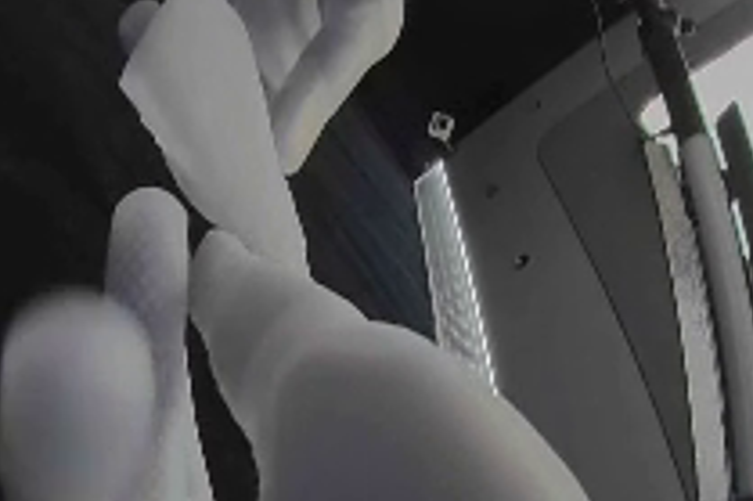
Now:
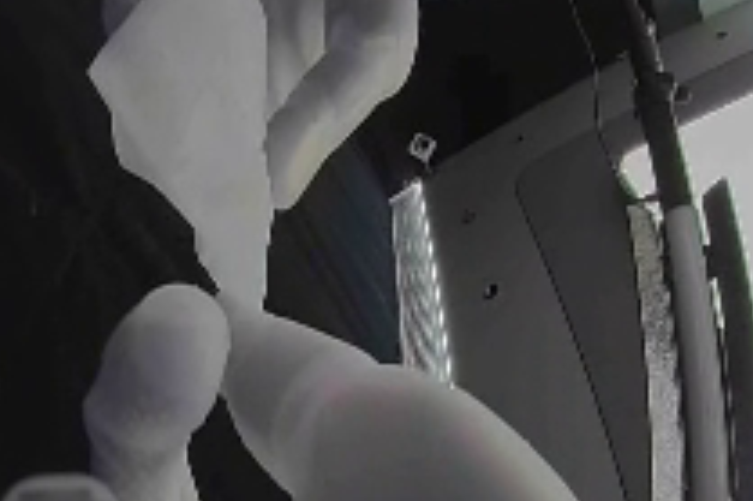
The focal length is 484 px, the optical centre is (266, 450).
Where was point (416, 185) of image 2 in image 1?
[438, 166]
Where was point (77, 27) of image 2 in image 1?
[93, 44]
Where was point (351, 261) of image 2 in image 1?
[380, 248]
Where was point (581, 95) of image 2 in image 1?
[594, 52]
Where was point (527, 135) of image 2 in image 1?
[545, 102]
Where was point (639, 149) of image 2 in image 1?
[656, 97]
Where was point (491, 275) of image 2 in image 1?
[521, 245]
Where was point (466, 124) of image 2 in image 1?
[484, 99]
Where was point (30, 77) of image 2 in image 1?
[55, 100]
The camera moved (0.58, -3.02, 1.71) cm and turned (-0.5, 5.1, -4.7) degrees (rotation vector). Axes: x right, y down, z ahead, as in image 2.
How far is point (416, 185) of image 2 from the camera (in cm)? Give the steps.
Match in image 1: (438, 166)
Lens distortion: too large to triangulate
Estimated depth ≈ 304.1 cm
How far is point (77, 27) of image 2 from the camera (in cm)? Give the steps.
Match in image 1: (93, 44)
Lens distortion: too large to triangulate
Estimated depth ≈ 84.0 cm
